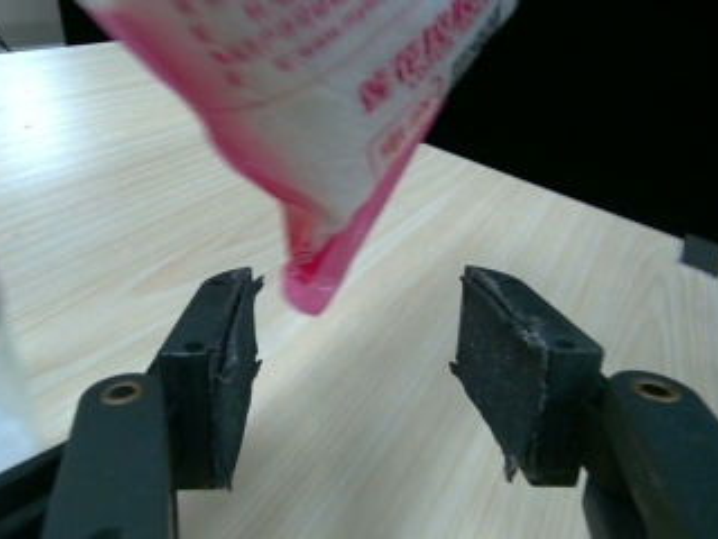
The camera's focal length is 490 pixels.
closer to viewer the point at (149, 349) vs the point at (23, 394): the point at (23, 394)
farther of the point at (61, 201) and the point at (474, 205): the point at (474, 205)
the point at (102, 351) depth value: 17 cm
